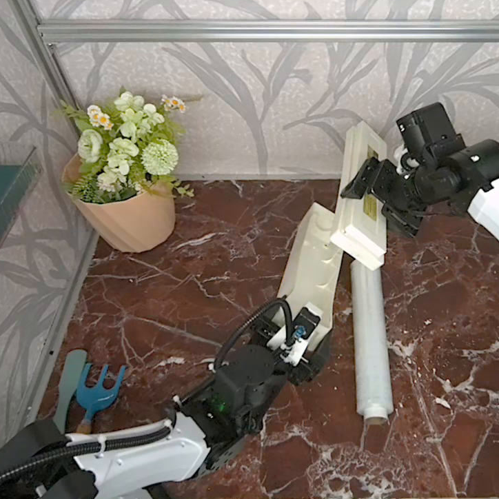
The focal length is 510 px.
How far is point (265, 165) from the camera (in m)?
1.255
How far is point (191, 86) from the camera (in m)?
1.076
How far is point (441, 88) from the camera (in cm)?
109.1
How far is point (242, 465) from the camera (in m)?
0.822
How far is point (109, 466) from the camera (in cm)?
48.3
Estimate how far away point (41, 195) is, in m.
1.018
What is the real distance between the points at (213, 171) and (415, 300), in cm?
59.3
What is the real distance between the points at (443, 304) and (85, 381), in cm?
68.0
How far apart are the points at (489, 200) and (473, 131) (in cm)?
66.1
